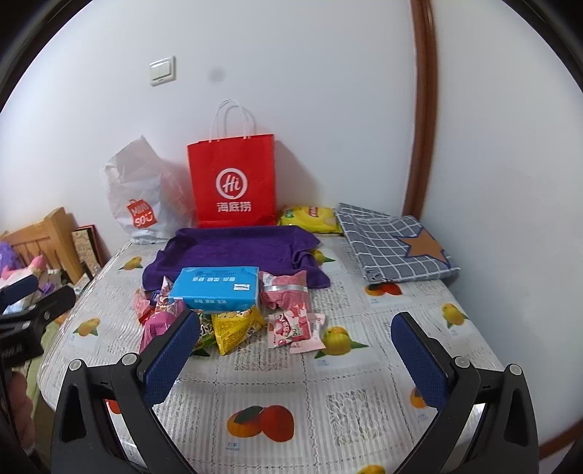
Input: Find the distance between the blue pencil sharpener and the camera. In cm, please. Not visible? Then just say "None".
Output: None
Input: Between the surface at (182, 196) and the flat blue box, which is nearer the lens? Not visible? Then just say "None".
Output: the flat blue box
Input: Point to the red paper bag, then give the depth in cm. Not visible? Then just say "None".
Output: (231, 182), 54.9 cm
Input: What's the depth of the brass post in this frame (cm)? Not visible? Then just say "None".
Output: None
Input: What is the Euclidean distance between the white plastic bag at (140, 193) and the surface at (149, 101) (cm)? Not visible? Then just say "None".
Output: ~30.9 cm
